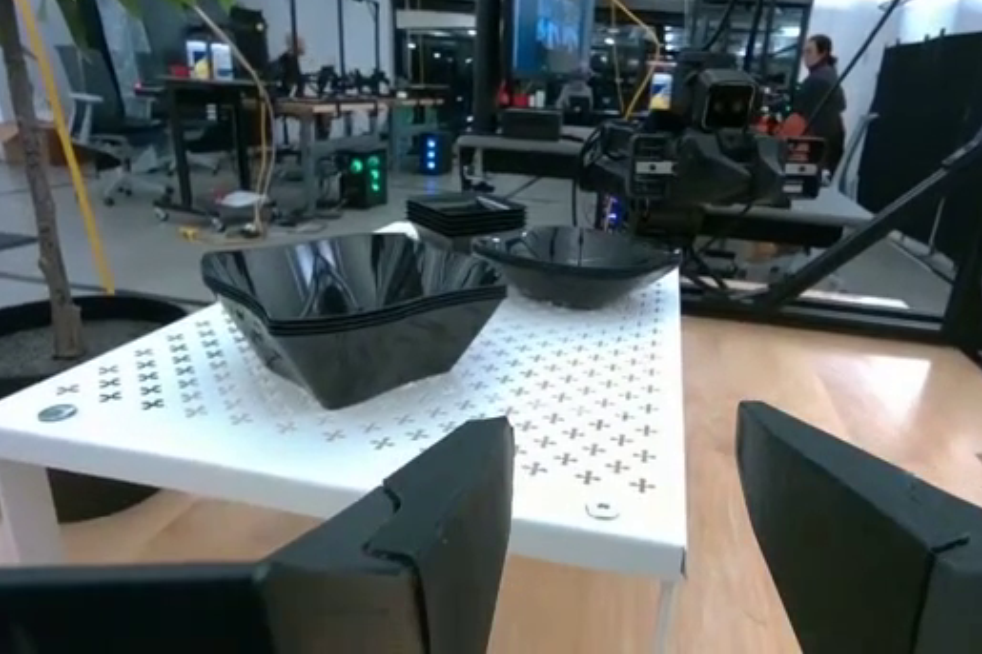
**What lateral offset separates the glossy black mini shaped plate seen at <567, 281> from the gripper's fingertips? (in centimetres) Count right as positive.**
-0.8

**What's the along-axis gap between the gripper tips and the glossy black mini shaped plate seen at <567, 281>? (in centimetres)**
21.1

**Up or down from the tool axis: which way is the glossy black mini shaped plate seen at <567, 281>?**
down

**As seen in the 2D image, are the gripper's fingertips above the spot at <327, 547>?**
yes

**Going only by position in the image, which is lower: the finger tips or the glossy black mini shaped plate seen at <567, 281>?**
the finger tips

